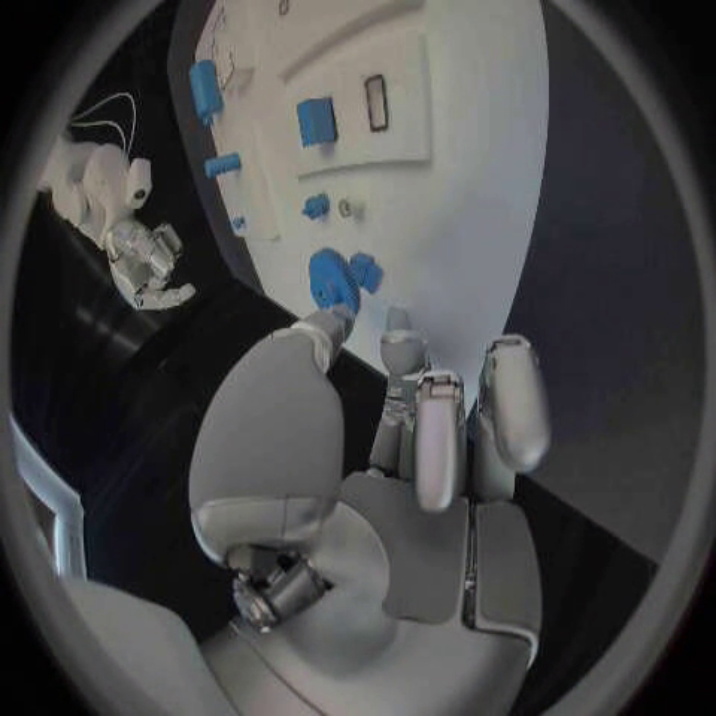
Quick one: depth of pixel (434, 157)? 3.1 inches
closest to cam between pixel (393, 143) and pixel (282, 194)? Pixel (393, 143)
Along the viewing direction, how far away is pixel (497, 212)? 2.9 inches
Pixel (500, 294): more than 2 inches from the lens or not? (yes/no) Yes
